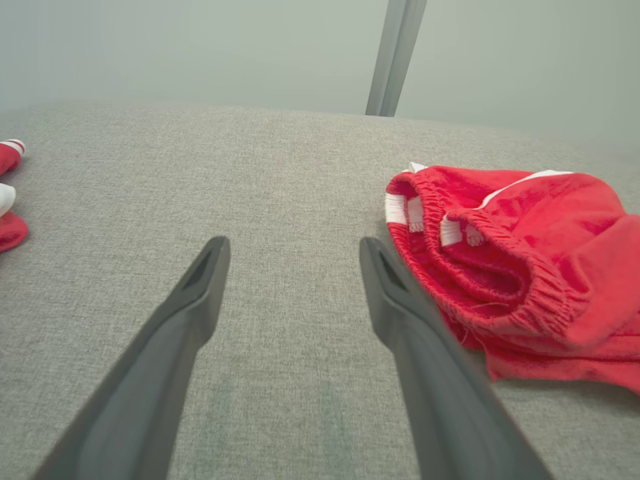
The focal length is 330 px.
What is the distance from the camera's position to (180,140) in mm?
290

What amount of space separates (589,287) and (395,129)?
0.27 metres

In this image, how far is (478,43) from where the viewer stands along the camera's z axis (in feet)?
2.09

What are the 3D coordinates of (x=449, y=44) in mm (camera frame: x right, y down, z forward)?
(249, -377, 634)

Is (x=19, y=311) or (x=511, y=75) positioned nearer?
(x=19, y=311)

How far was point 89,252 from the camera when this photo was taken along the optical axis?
0.18 metres

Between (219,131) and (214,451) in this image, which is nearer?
(214,451)

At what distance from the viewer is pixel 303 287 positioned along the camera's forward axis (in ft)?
0.61

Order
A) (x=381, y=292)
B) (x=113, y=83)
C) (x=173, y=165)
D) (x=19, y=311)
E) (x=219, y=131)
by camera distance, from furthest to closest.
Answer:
(x=113, y=83) → (x=219, y=131) → (x=173, y=165) → (x=19, y=311) → (x=381, y=292)

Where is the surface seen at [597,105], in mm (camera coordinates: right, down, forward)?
(601, -293, 733)

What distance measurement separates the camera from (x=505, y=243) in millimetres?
158

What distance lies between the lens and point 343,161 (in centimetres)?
29.3

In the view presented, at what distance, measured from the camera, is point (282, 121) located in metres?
0.35

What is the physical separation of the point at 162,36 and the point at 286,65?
243 mm

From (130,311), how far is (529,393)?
0.665 ft

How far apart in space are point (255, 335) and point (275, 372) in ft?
0.07

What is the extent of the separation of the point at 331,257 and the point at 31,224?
200 mm

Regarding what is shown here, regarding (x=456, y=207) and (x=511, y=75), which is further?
(x=511, y=75)

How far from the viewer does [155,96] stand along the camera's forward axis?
0.64 metres

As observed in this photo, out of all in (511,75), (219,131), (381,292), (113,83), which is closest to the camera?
(381,292)

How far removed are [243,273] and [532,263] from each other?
14.0 centimetres

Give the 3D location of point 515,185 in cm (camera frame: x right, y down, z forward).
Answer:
(12.0, -3.4, 21.1)

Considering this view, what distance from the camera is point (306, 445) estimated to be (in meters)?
0.14
